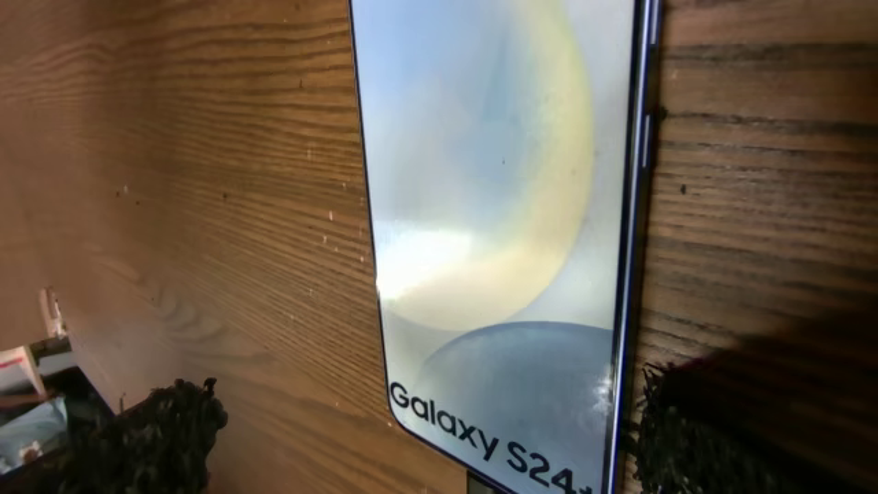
Operator: Move the end effector until it points at the phone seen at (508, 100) — how far in each direction, sideways and vertical? Use centimetres. Number only. Count left and up as positive.
Robot: [-1.5, 6.0]
Operator: Along the viewing direction, how far away is the phone? Use centimetres. Number only.
Robot: 9.1
